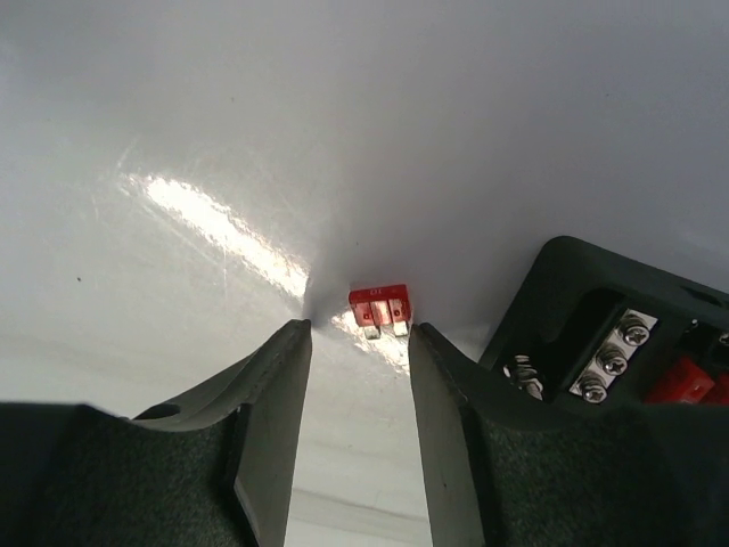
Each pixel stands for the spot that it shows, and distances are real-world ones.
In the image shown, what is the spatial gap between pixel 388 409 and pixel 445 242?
7.0cm

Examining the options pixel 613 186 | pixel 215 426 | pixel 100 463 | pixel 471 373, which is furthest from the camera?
pixel 613 186

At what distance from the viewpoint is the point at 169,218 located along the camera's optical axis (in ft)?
0.471

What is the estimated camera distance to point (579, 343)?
4.81 inches

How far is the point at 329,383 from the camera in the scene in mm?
166

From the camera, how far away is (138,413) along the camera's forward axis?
0.182 m

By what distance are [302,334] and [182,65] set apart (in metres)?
0.082

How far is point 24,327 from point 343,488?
14.1 centimetres

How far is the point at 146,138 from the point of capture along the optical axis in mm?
133

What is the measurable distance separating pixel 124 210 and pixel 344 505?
0.148 metres

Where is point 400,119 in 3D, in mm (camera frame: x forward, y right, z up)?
(124, 9, 44)

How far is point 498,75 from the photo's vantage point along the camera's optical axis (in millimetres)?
117

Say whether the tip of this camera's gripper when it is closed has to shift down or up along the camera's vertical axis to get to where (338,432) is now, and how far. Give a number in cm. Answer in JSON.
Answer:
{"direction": "down", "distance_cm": 4.3}

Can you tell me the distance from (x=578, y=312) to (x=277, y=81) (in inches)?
4.11

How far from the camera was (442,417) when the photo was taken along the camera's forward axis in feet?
0.296

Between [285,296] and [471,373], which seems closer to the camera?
[471,373]

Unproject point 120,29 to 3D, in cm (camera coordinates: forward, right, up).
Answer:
(12.1, -6.8, 6.8)

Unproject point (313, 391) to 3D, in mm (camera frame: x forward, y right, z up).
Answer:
(168, -20, -43)

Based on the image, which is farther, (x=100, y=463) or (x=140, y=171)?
(x=140, y=171)

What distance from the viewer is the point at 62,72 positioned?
0.128 metres

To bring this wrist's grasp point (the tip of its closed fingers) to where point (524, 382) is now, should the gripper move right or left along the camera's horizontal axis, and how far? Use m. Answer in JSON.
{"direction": "right", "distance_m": 0.052}

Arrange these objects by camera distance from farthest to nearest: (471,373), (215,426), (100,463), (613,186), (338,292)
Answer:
(338,292) → (613,186) → (471,373) → (215,426) → (100,463)

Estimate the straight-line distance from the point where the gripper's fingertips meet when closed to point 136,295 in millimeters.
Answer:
78

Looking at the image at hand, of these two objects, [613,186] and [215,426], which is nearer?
[215,426]

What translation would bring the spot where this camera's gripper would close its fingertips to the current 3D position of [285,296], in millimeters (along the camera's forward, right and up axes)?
(3, -22, 11)

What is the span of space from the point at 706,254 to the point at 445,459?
0.344 feet

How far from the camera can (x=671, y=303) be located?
0.111 m
